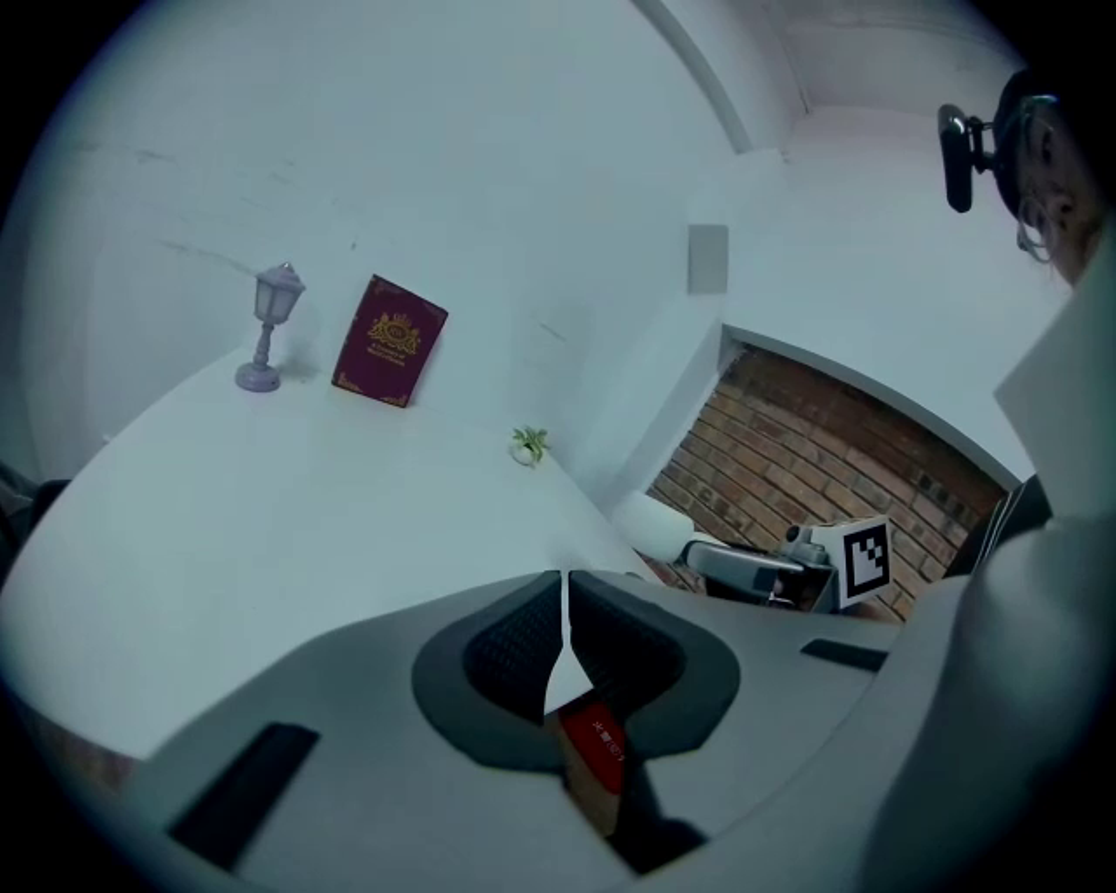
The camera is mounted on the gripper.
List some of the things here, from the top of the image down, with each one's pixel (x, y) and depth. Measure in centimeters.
- maroon book: [393, 332]; 42.7 cm
- small green potted plant: [529, 445]; 58.7 cm

